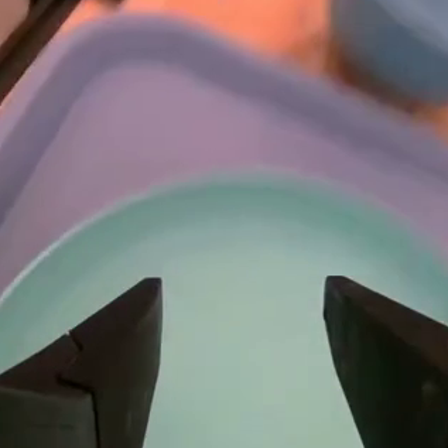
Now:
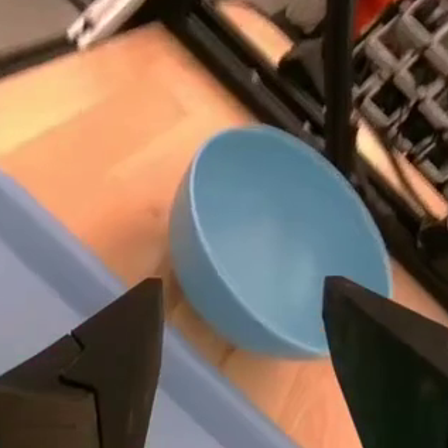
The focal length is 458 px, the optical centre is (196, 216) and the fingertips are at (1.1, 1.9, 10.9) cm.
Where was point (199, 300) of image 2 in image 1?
[378, 60]
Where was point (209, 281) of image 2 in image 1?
[391, 38]
